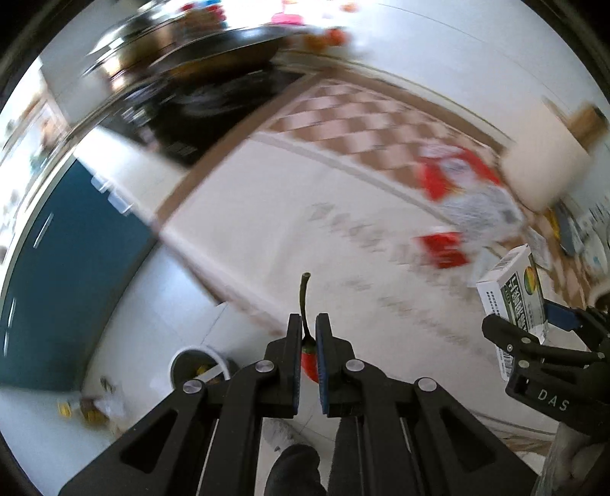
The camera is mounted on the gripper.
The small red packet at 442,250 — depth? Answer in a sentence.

The estimated depth of the small red packet at 442,250 from the camera is 27.5 centimetres.

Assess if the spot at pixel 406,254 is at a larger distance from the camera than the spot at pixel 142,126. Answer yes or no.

no

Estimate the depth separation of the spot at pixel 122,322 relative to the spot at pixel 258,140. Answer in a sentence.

The additional distance from the camera to the spot at pixel 122,322, beyond the spot at pixel 258,140, is 58.3 centimetres.

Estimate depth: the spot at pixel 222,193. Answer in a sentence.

The camera's distance to the spot at pixel 222,193 comes out to 30.5 centimetres.

